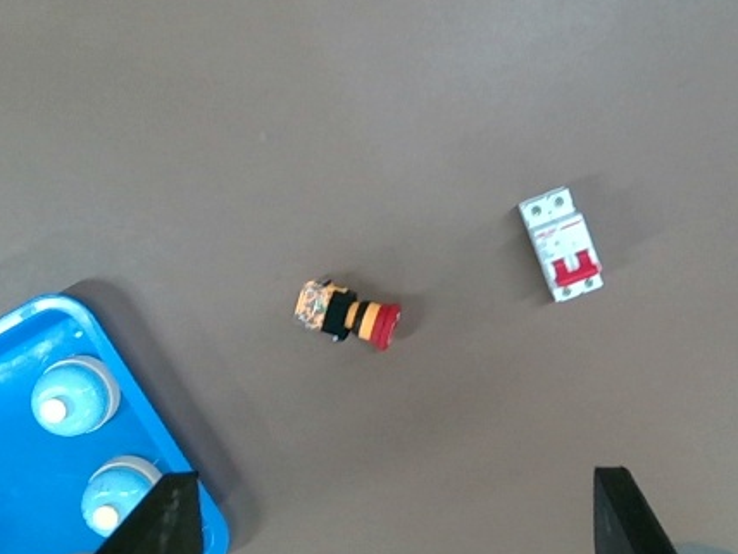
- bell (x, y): <73, 397>
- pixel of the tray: <147, 411>
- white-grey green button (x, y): Not in view.
